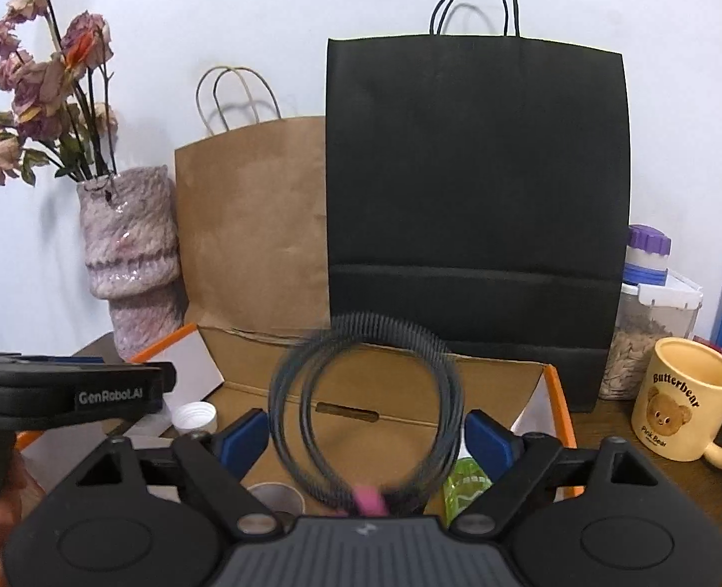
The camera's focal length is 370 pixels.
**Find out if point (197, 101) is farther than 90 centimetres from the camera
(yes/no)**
no

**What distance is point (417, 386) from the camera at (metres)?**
about 0.290 metres

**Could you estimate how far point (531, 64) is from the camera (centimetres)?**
about 23.1 centimetres

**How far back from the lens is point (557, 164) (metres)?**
about 0.249 metres

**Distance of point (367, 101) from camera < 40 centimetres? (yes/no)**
yes

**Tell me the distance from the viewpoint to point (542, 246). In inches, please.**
about 10.6 inches

